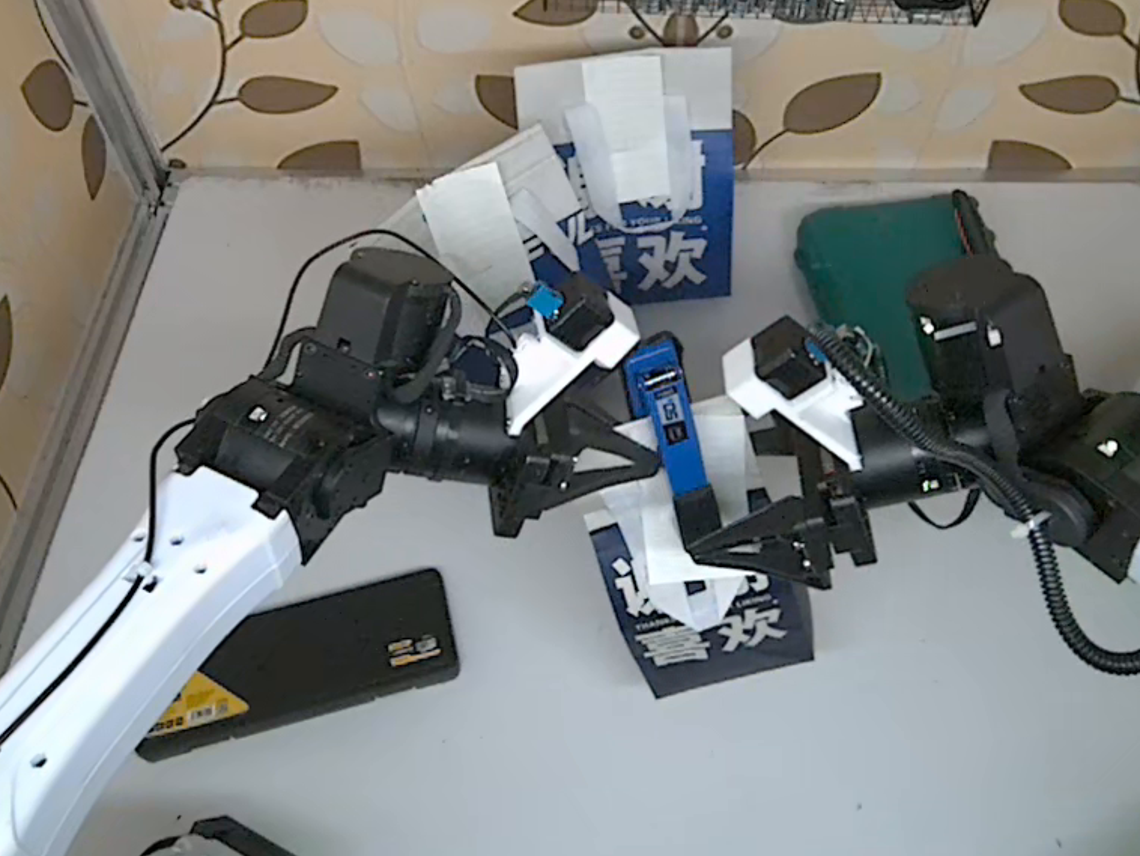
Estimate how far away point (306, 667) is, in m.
0.872
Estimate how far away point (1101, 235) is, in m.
1.183
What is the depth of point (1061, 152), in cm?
124.7
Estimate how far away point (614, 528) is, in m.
0.731
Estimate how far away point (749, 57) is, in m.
1.122
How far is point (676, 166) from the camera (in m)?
1.020
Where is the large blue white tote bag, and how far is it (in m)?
(651, 253), 1.064 m
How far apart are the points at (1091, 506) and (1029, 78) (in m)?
0.742
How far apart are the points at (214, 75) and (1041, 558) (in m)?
0.957
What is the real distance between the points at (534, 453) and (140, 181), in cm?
82.9
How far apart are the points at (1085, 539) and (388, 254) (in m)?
0.382
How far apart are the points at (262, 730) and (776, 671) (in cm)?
39.9
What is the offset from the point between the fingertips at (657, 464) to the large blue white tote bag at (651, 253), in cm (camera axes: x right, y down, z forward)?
1.1, -14.1, 38.4
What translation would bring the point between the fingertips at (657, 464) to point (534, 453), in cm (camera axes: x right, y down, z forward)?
-7.1, -1.8, -7.8
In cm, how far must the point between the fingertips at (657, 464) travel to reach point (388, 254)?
21.2
